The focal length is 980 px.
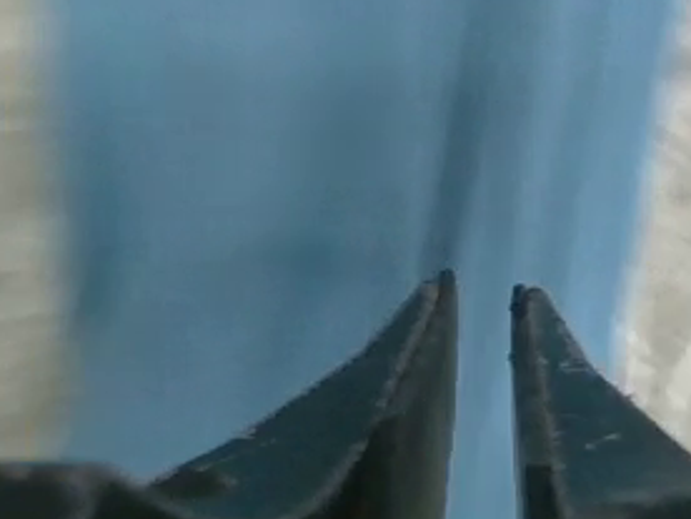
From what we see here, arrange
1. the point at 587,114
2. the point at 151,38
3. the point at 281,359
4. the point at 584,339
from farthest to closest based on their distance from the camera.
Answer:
1. the point at 584,339
2. the point at 587,114
3. the point at 281,359
4. the point at 151,38

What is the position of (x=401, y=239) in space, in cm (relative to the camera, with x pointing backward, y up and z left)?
(-25.0, 0.5, -1.5)

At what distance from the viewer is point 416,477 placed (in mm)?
107

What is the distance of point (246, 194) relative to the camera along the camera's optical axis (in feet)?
0.773

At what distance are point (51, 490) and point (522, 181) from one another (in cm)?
23.4

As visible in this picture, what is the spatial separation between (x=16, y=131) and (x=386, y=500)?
15.7 cm

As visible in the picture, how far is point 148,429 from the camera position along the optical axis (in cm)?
24.2

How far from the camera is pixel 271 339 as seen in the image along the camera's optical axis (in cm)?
24.6

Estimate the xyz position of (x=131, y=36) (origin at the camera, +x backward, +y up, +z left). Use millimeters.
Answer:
(-222, 49, 46)

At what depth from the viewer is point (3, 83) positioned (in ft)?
0.707

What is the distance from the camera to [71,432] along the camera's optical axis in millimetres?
240

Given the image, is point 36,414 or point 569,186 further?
point 569,186

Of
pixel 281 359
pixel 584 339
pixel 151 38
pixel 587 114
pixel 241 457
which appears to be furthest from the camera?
pixel 584 339

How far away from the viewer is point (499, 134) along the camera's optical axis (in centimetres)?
25.5

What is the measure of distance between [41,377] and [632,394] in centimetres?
17.7

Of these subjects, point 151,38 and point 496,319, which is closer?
point 151,38

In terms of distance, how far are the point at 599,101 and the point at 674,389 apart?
10.8 centimetres

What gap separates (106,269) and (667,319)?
0.176 m

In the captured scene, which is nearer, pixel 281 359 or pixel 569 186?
pixel 281 359

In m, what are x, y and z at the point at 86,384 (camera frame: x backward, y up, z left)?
(-0.238, -0.028, 0.057)

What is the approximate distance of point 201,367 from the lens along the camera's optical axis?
0.243 m

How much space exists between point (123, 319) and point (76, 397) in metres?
0.020

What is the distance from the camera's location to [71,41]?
0.218 meters
